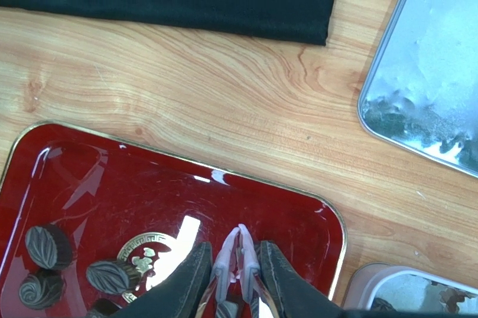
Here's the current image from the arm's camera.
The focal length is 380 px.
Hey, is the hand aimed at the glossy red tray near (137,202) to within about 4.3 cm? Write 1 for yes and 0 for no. 0
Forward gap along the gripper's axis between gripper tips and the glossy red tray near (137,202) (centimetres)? 9.7 cm
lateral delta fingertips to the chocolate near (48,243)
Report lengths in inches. 5.0 in to the left
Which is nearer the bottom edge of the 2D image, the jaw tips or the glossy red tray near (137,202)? the jaw tips
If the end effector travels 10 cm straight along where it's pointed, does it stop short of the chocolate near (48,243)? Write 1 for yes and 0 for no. 0
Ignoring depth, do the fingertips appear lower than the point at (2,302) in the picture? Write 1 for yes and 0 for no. 0
